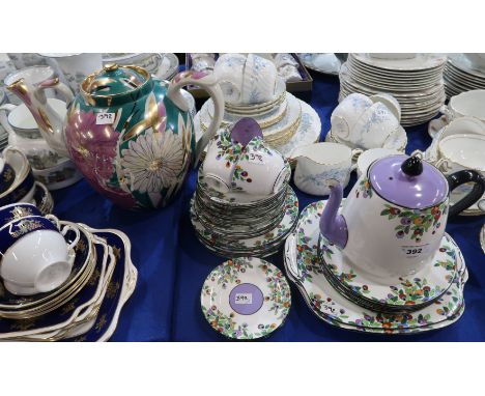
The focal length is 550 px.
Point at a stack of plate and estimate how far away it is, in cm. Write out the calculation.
Location: (368, 295)
Opposite edges: (285, 262), (463, 308)
Size in pixels = sqrt((463 - 285)^2 + (308 - 262)^2) = 184 px
Real size ≈ 24.1 cm
Depth = focal length * real size / size in pixels = 550 * 24.1 / 184 = 72.0 cm
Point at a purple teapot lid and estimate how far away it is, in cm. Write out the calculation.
Location: (407, 181)
Opposite edges: (369, 171), (447, 193)
Size in pixels = sqrt((447 - 369)^2 + (193 - 171)^2) = 81 px
Real size ≈ 9.4 cm
Depth = focal length * real size / size in pixels = 550 * 9.4 / 81 = 63.8 cm
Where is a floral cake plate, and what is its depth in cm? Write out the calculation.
Location: (349, 309)
Opposite edges: (285, 255), (445, 326)
Size in pixels = sqrt((445 - 285)^2 + (326 - 255)^2) = 175 px
Real size ≈ 22.9 cm
Depth = focal length * real size / size in pixels = 550 * 22.9 / 175 = 72.0 cm
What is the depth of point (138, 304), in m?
0.753
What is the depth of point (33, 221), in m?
0.687
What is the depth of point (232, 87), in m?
0.895
